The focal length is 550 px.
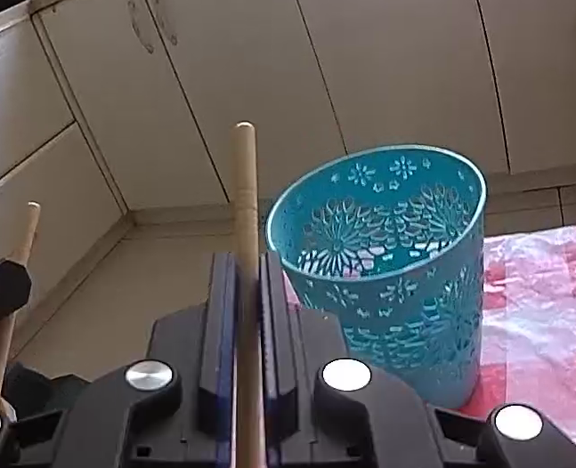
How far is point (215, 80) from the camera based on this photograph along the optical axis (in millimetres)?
1274

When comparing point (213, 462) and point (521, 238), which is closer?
point (213, 462)

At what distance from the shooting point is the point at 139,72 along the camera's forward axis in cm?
133.3

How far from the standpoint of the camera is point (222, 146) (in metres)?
1.399

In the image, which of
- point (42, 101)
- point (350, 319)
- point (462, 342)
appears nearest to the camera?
point (350, 319)

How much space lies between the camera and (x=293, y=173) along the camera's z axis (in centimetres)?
137.7

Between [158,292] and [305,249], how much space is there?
42.09 inches

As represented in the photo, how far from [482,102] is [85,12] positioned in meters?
1.006

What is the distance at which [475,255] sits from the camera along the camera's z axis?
0.290 metres

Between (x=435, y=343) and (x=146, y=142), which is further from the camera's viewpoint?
(x=146, y=142)

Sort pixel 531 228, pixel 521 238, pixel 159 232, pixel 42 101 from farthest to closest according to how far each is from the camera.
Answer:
pixel 159 232, pixel 42 101, pixel 531 228, pixel 521 238

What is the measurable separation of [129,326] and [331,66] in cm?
77.9

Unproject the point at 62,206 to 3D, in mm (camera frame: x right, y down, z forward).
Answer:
(-625, -61, 1438)

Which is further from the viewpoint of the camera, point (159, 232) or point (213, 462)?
point (159, 232)

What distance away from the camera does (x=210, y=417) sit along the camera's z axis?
8.0cm

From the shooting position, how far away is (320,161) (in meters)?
1.327

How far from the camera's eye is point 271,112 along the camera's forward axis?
50.61 inches

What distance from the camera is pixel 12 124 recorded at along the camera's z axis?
1.280 metres

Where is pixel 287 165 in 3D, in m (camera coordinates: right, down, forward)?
(-0.002, -0.173, 1.371)

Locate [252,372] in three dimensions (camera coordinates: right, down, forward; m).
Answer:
(-0.008, 0.032, 0.121)

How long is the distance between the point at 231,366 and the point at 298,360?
1.1 cm

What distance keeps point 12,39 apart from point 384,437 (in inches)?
58.84

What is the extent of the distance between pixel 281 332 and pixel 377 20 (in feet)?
3.541
